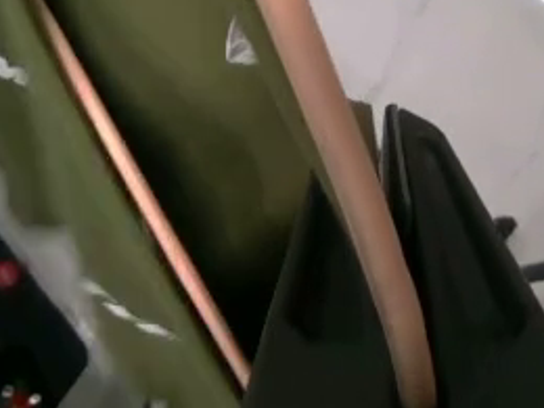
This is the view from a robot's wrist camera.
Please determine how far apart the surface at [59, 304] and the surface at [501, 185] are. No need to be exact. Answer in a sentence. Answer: The surface at [59, 304] and the surface at [501, 185] are 81 centimeters apart.
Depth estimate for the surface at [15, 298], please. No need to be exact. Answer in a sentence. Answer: Looking through the camera, the surface at [15, 298] is about 77 centimeters away.
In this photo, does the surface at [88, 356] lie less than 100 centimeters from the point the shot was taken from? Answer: yes
